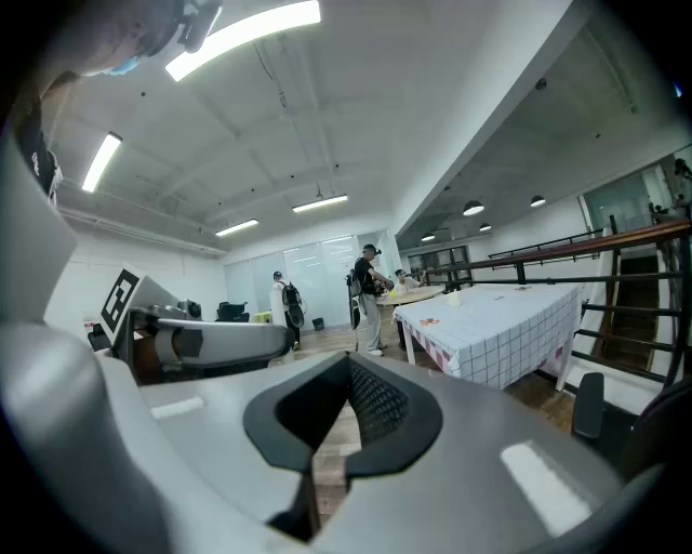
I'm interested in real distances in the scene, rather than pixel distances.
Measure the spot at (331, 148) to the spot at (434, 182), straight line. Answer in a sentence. It's about 213 centimeters.
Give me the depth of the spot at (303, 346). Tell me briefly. Maybe 321 centimeters.
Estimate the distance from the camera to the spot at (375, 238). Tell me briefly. 451 centimeters from the camera.
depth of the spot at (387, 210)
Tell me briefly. 439 centimeters or so.
